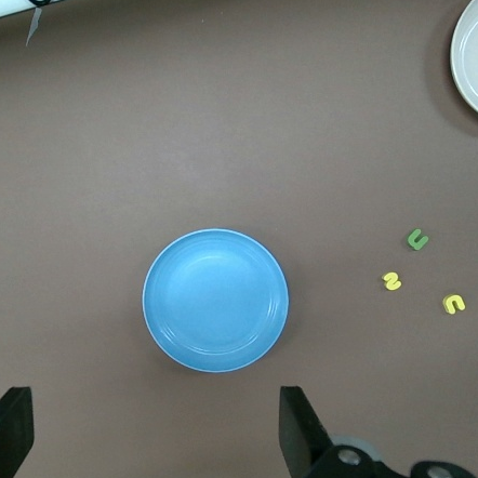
1. How far is the blue plate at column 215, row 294 laterally from where the fingertips are?
5.4 cm to the right
2. With 30 cm more along my pointing direction, would I still be short of the blue plate?
yes
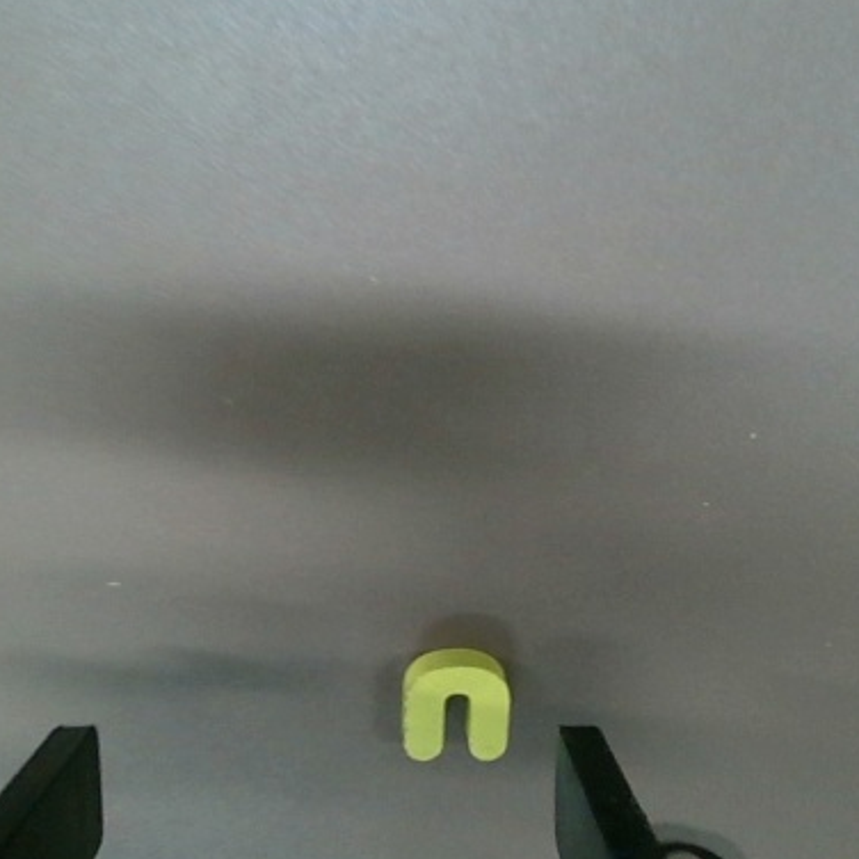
3. How far is the small yellow letter laterally from where the fingertips are?
2.4 cm to the right
4. With 1 cm more along my pointing direction, would I still be short of the small yellow letter?
yes
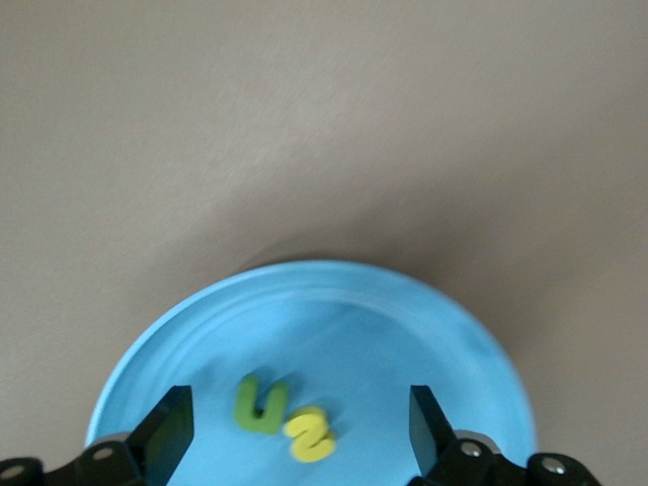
5. How far is the blue plate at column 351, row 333 laterally from where the fingertips are?
2.2 cm to the right
